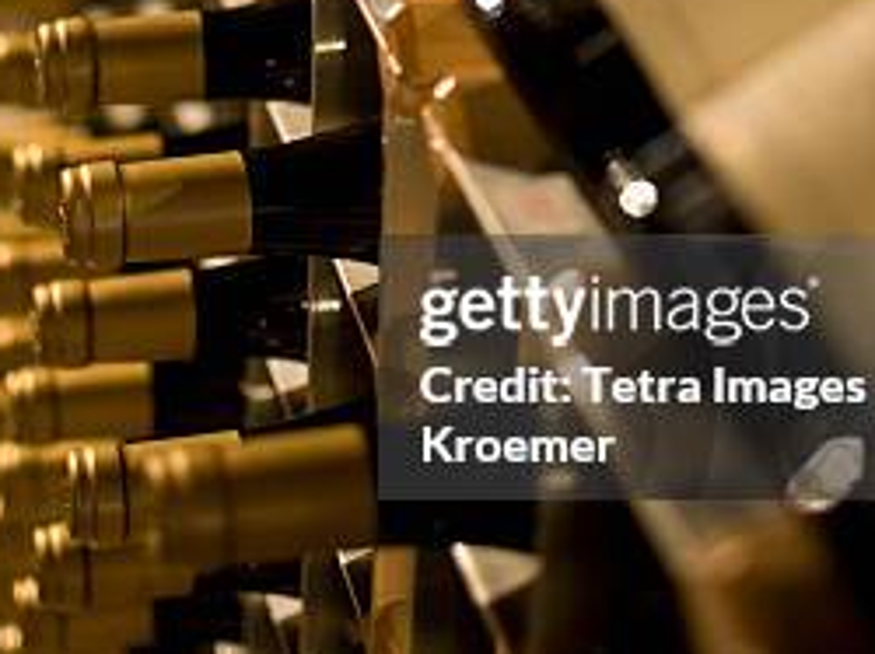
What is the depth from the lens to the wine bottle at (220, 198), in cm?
74.0
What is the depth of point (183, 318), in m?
0.729
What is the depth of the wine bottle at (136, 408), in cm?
79.0
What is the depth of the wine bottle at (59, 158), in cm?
82.1
